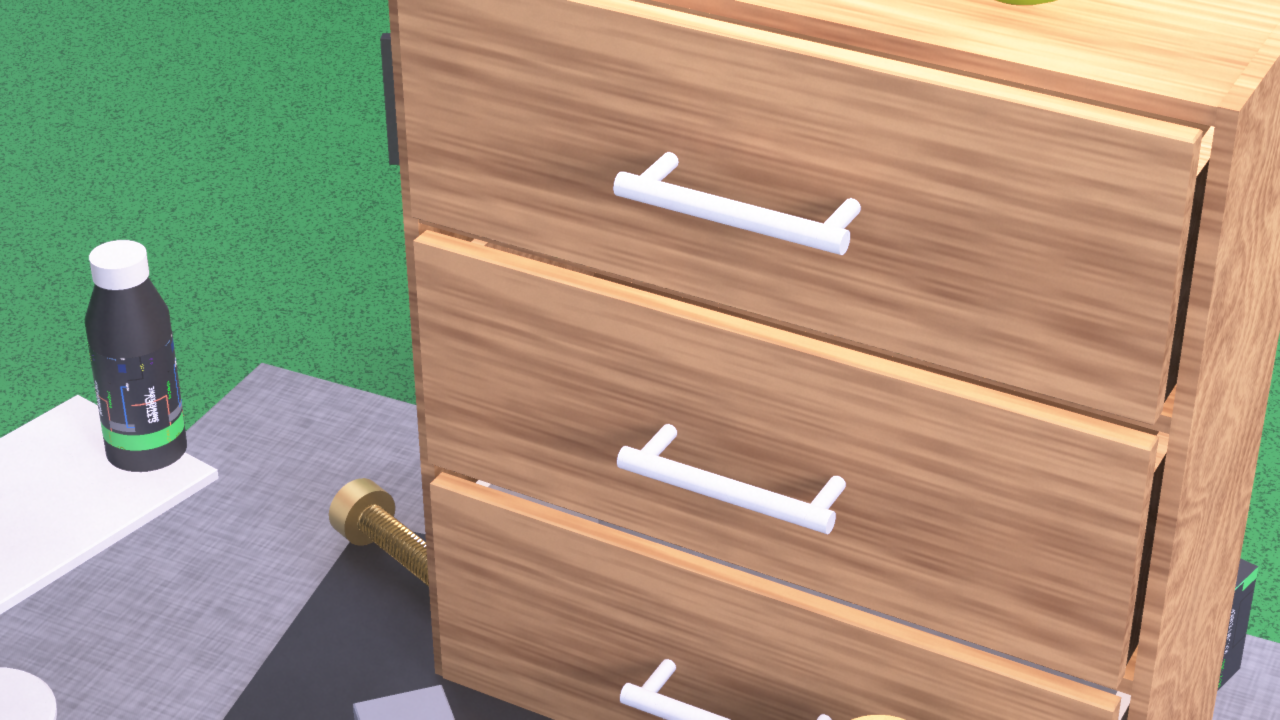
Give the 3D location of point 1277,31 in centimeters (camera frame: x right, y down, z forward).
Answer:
(27.0, -13.9, 98.7)

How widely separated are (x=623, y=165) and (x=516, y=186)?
0.211ft

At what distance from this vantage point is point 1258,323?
109.0cm

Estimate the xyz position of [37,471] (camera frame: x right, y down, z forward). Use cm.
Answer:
(-33.6, 6.2, 130.2)

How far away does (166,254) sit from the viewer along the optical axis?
3.043 m

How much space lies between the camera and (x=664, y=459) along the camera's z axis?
111.6 cm

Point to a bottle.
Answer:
(133, 361)

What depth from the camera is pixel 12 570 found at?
4.030 ft

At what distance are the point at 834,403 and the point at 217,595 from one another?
488mm

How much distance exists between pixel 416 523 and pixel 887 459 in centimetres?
46.2

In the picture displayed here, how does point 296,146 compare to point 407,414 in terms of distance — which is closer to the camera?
point 407,414

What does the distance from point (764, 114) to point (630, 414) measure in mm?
195

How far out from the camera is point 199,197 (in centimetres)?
316.9

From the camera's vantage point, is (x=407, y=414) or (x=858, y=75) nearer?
(x=858, y=75)

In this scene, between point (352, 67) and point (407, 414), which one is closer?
point (407, 414)

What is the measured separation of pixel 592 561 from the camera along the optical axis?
1.217 meters

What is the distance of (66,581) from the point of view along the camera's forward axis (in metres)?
1.420

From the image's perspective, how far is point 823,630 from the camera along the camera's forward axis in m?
1.161
